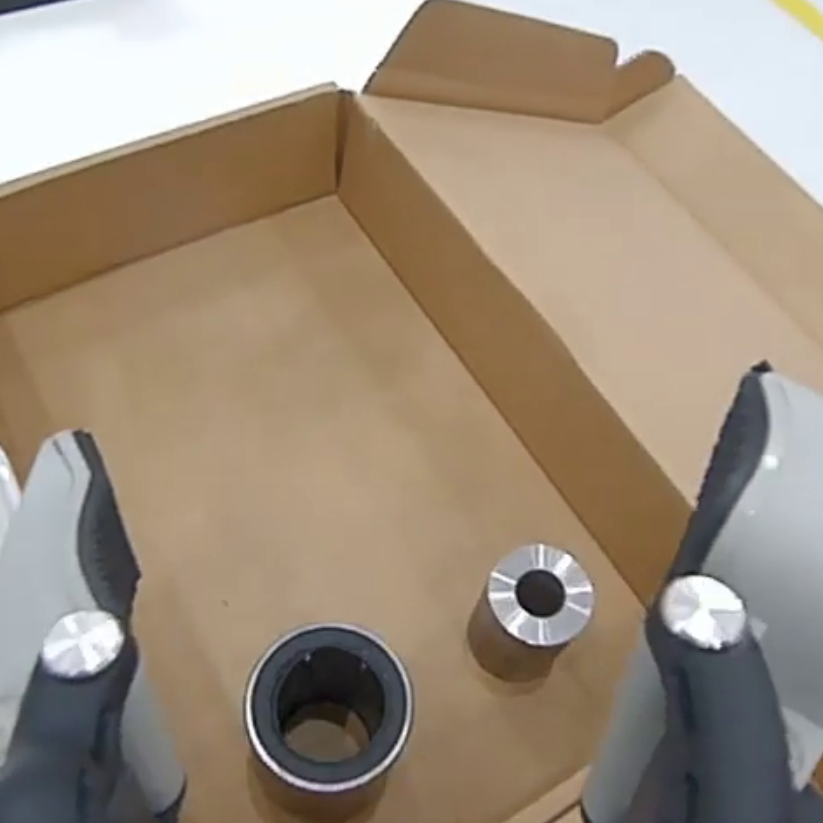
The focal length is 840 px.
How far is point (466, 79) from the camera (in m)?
0.441
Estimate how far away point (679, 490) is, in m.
0.302
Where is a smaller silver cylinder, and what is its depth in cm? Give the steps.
Pixel: (536, 605)
Endpoints: (488, 577), (567, 645)
Size in the image = sqrt((567 - 488)^2 + (645 - 577)^2) = 104 px
Physical size ≈ 3.7 cm
Distance from the camera = focal length * physical size / size in the image = 840 * 3.7 / 104 = 29.9 cm
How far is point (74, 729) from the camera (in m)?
0.081
